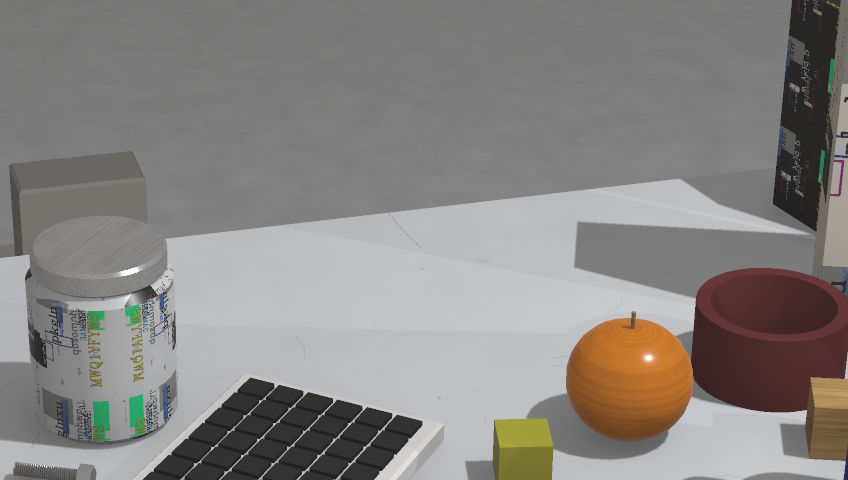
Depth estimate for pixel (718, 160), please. around 359cm
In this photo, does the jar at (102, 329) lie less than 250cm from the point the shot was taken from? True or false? true
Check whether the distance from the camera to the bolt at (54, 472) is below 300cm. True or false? true
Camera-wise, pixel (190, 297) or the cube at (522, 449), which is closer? the cube at (522, 449)
